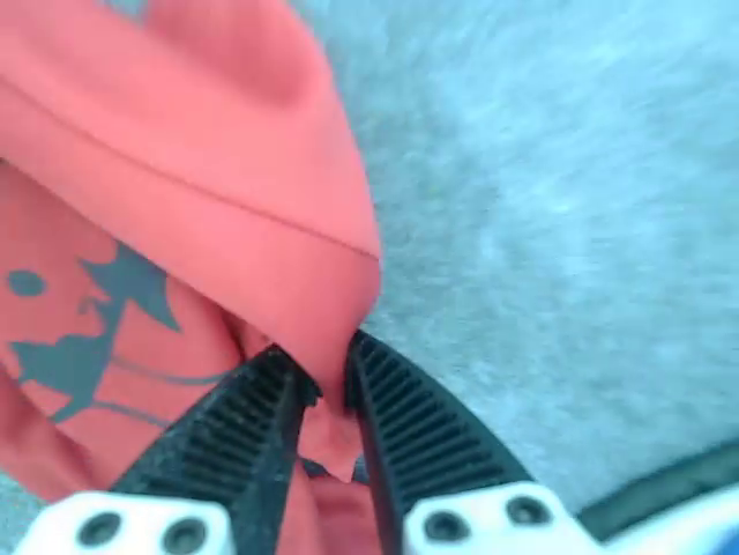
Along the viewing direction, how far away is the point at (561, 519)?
Roughly 7.4 cm from the viewpoint.

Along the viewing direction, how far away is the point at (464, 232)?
Roughly 17.3 cm from the viewpoint.

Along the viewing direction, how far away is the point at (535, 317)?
Roughly 18.5 cm from the viewpoint.

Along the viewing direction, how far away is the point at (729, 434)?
Roughly 20.4 cm from the viewpoint.

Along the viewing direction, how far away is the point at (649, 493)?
Roughly 20.4 cm from the viewpoint.

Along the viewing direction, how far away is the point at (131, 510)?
Roughly 7.4 cm from the viewpoint.

